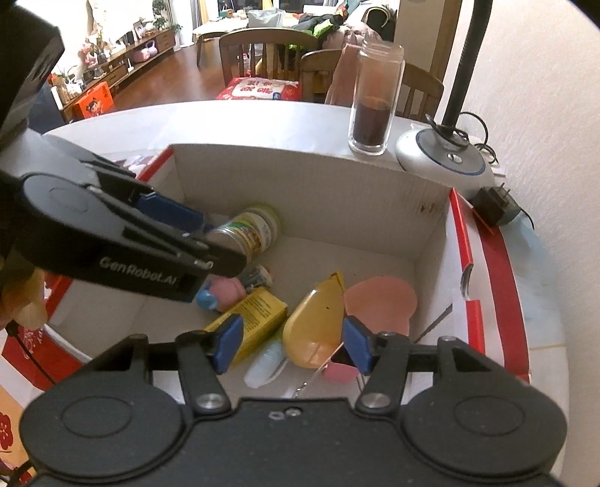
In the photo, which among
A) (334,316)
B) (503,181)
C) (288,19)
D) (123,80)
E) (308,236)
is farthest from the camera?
(123,80)

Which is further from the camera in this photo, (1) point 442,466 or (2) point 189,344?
(2) point 189,344

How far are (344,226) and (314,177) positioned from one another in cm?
6.2

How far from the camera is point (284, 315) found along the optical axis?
0.231 m

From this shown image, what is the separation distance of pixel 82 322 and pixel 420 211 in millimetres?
310

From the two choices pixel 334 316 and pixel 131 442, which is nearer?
pixel 131 442

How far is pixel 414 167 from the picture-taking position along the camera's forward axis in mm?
373

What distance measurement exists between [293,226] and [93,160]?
0.209 m

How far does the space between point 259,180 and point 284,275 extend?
0.098 m

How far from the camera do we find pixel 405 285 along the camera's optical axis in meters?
0.249

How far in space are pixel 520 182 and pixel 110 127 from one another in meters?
0.901

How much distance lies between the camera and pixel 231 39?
942mm

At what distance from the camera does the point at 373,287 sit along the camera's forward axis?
249 millimetres

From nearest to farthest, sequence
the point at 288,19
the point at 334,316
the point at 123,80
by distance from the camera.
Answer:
the point at 334,316 < the point at 288,19 < the point at 123,80

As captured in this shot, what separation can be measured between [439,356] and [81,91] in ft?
10.613

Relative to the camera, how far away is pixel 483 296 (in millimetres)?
268

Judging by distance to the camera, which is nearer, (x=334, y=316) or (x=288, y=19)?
(x=334, y=316)

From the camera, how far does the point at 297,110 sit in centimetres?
48.7

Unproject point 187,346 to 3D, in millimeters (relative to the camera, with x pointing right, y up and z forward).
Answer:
(-34, -29, 81)

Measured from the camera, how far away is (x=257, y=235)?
248 mm

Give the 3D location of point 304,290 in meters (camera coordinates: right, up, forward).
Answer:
(0.010, -0.034, 0.274)

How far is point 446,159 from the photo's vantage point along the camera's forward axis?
363mm

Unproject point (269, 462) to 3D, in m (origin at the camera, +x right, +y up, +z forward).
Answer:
(-0.004, -0.036, 0.039)
